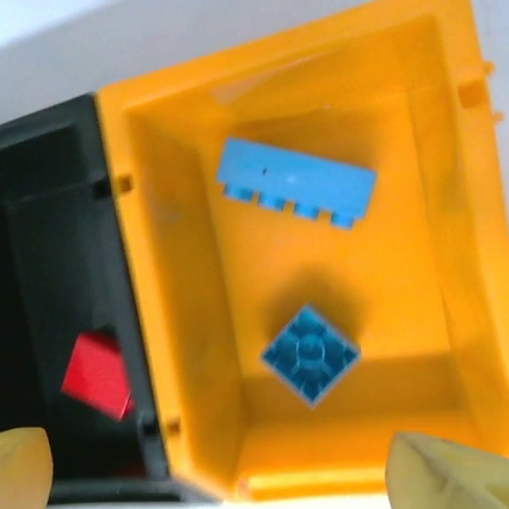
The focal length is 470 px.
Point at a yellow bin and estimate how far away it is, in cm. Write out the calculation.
Position in the image: (376, 87)
Opposite edges: (283, 33), (370, 490)
Size in the image = √((370 − 283)² + (490 − 33)²) = 465 px
True size ≈ 17.3 cm
Distance = focal length × true size / size in the image = 470 × 17.3 / 465 = 17.5 cm
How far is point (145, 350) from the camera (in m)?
0.17
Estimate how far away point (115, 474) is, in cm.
22.5
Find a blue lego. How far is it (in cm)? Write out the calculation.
Position in the image: (310, 354)
Opposite edges: (284, 329), (337, 380)
Size in the image = √((337 − 284)² + (380 − 329)²) = 74 px
True size ≈ 3.2 cm
Distance = focal length × true size / size in the image = 470 × 3.2 / 74 = 20.3 cm
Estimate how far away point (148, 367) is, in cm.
17.1
